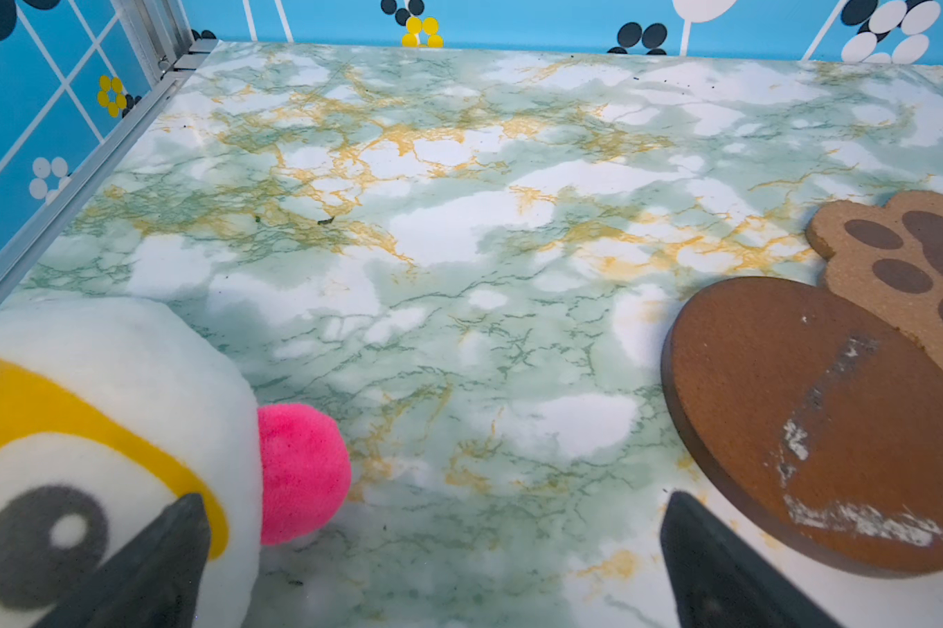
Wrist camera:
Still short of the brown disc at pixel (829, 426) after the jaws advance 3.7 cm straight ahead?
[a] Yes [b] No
a
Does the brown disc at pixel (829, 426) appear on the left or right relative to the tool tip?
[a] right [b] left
a
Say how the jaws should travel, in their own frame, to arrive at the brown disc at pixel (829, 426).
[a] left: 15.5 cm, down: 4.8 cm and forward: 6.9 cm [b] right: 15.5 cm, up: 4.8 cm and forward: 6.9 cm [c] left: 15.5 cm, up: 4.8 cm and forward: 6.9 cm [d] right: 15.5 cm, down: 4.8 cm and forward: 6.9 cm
d
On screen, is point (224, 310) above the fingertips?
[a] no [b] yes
b
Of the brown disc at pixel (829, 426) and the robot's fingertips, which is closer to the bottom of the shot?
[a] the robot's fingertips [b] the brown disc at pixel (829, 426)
a
